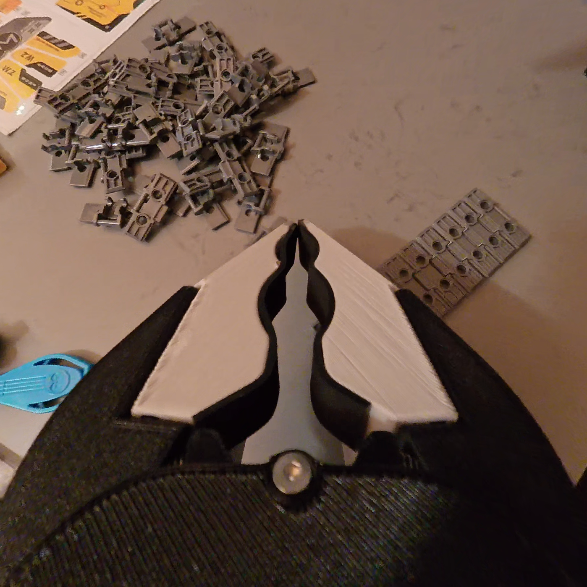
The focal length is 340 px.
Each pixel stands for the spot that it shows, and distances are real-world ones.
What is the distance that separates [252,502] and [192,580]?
0.034 ft

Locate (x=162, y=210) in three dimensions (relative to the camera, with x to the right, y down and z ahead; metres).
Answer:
(-0.071, -0.046, 0.180)

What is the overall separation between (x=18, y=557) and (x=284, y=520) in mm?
37

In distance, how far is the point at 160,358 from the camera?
7.8 centimetres

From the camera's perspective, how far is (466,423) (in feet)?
0.215

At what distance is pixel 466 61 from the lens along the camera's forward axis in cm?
20.6

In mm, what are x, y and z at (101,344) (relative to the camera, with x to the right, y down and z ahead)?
(-96, 23, 174)

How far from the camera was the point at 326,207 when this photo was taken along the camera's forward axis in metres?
0.187

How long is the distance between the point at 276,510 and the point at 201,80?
22.7 centimetres

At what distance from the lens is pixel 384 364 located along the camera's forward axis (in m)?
0.076

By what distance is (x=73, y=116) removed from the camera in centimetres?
20.0

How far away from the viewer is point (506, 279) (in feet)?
0.571

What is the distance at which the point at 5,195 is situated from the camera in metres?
0.195

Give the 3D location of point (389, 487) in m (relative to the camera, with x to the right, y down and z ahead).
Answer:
(0.014, 0.028, 0.054)

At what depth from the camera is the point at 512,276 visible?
17.4 cm

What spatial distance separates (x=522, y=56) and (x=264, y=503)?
28.7cm

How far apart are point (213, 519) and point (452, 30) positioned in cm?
29.2
